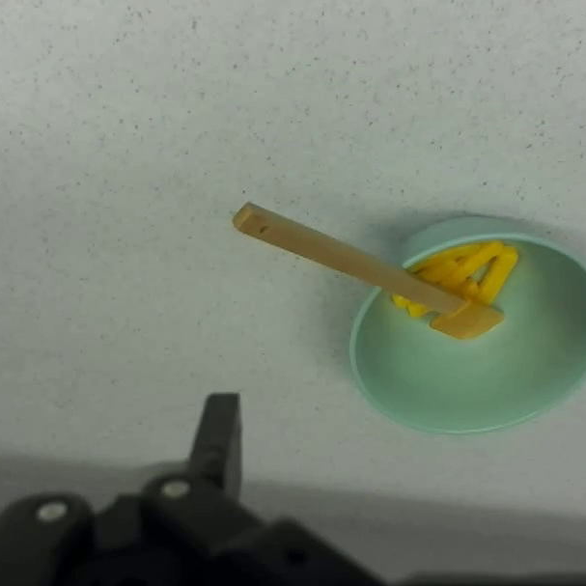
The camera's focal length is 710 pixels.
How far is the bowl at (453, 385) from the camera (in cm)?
50.1
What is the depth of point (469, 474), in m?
0.666
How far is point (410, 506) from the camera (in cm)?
69.3
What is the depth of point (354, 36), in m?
0.419
